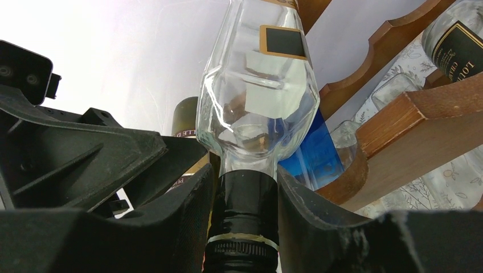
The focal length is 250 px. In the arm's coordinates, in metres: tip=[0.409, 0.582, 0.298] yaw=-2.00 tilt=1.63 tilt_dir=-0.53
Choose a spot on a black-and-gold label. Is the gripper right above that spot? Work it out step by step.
Black-and-gold label: pixel (457, 54)
Spot straight below the gripper: (242, 169)
Gap right in the image ≈ 0.115 m
Gap up in the image ≈ 0.146 m
Image right, in the arm's axes = (cos(yaw), sin(yaw)) = (cos(-2.00), sin(-2.00)) = (-0.416, -0.909)
Image up, in the arm's axes = (-sin(yaw), cos(yaw)) = (0.909, -0.416)
Move = gap right * image right + gap up * image up = 0.115 * (-0.416, -0.909) + 0.146 * (0.909, -0.416) = (0.085, -0.165) m
Goal = tip + move = (0.409, 0.582) + (0.085, -0.165) = (0.494, 0.417) m
Length of the move = sqrt(0.085^2 + (-0.165)^2) = 0.186 m
Lined up (within 0.02 m)? 0.186 >= 0.02, so no
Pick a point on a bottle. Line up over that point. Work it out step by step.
Bottle: pixel (258, 102)
Spot straight below the gripper: (242, 169)
Gap right in the image ≈ 0.043 m
Gap up in the image ≈ 0.007 m
Image right, in the arm's axes = (cos(yaw), sin(yaw)) = (cos(-2.00), sin(-2.00)) = (-0.416, -0.909)
Image up, in the arm's axes = (-sin(yaw), cos(yaw)) = (0.909, -0.416)
Move = gap right * image right + gap up * image up = 0.043 * (-0.416, -0.909) + 0.007 * (0.909, -0.416) = (-0.012, -0.042) m
Goal = tip + move = (0.409, 0.582) + (-0.012, -0.042) = (0.397, 0.540) m
Length of the move = sqrt((-0.012)^2 + (-0.042)^2) = 0.044 m
Already lined up (within 0.02 m)? 0.044 >= 0.02, so no
